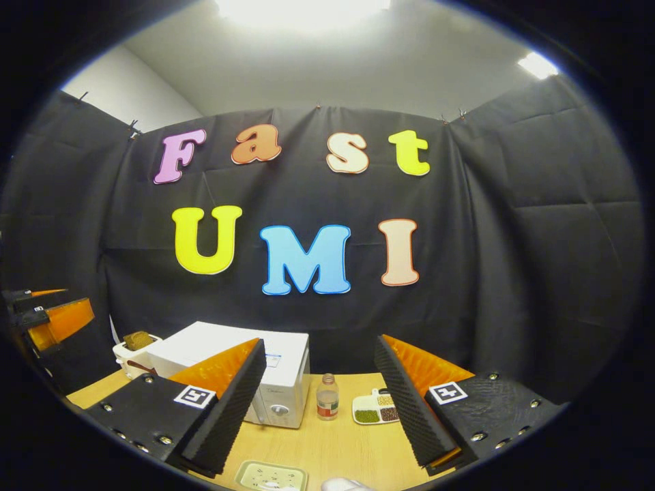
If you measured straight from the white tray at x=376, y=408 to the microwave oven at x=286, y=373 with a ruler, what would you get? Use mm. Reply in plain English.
Straight-line distance, the white tray at x=376, y=408 to the microwave oven at x=286, y=373: 337 millimeters.
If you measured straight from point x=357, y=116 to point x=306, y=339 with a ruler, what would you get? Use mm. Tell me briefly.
Straight-line distance, point x=357, y=116 to point x=306, y=339: 1167 millimeters.
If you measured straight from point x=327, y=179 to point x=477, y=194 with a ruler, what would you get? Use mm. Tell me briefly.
Straight-line distance, point x=327, y=179 to point x=477, y=194: 680 millimeters.
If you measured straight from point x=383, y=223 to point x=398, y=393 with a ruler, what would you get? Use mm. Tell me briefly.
Straight-line distance, point x=383, y=223 to point x=398, y=393: 834 millimeters.
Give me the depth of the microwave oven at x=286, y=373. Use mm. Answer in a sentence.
Along the camera's viewing axis, the microwave oven at x=286, y=373 is 402 millimeters out.
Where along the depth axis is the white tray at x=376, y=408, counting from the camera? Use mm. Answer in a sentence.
Seen from the camera, the white tray at x=376, y=408 lies at a depth of 467 millimeters.
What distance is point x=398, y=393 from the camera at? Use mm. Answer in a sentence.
The range from the camera to point x=398, y=393 is 86 millimeters.
